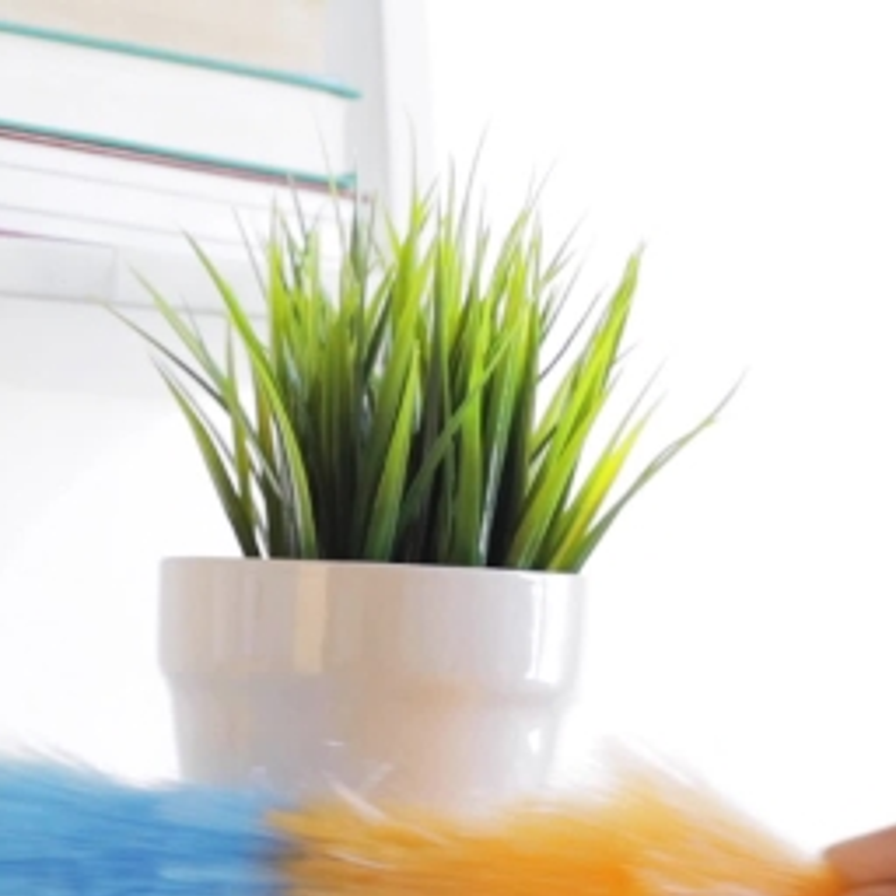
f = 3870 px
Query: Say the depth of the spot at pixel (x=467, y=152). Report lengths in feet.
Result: 5.2
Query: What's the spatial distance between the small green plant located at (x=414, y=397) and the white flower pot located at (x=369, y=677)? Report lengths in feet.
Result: 0.3
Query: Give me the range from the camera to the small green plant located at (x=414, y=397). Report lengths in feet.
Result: 3.7
